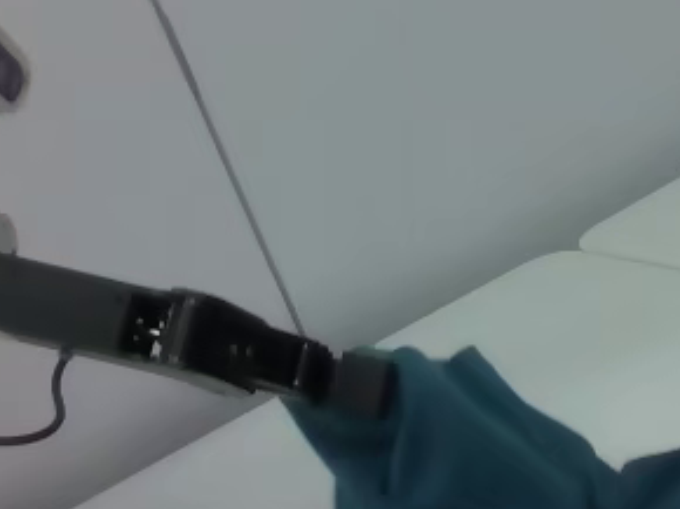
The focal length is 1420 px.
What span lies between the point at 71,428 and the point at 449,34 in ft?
1.087

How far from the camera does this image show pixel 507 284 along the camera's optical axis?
86.7 cm

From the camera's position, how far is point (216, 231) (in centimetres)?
86.5

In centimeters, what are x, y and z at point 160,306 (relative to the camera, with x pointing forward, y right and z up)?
(46.4, -5.7, -1.7)

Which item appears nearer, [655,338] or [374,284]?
[655,338]

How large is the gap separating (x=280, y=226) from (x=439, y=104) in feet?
0.421

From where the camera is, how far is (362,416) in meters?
0.488

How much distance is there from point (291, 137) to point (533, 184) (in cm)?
17.0

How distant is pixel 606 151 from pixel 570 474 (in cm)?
44.8

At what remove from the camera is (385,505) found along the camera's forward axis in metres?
0.497

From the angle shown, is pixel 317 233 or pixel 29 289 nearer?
pixel 29 289

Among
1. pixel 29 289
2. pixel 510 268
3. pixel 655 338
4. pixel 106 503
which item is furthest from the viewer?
pixel 510 268

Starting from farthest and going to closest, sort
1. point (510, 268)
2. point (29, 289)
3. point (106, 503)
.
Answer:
1. point (510, 268)
2. point (106, 503)
3. point (29, 289)

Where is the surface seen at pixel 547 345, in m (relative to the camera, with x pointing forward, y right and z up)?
(0.748, 0.110, -0.049)

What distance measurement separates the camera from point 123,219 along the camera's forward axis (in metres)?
0.843

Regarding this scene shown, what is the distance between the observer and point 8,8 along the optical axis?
2.621 ft

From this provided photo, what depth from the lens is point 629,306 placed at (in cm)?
74.9

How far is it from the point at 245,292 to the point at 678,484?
15.23 inches

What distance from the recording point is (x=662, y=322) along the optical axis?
0.710 meters

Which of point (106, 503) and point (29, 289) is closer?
point (29, 289)

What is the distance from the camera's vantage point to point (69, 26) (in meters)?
0.813

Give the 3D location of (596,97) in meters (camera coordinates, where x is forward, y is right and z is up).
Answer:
(0.934, 0.171, 0.105)

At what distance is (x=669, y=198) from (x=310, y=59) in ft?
0.797
